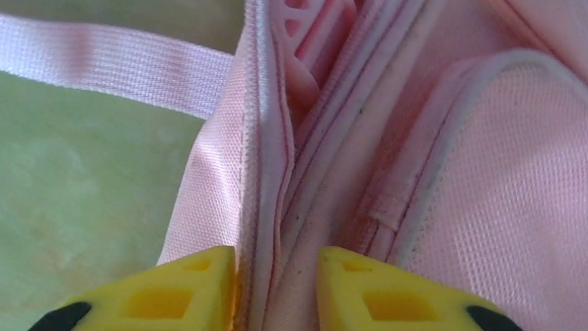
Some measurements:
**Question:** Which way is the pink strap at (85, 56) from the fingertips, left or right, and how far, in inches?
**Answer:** 2.5 in to the left, approximately.

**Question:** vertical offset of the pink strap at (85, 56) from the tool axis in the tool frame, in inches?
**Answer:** Move the gripper 1.2 in up.

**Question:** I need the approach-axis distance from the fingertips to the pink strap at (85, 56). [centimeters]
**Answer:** Approximately 5.0 cm.

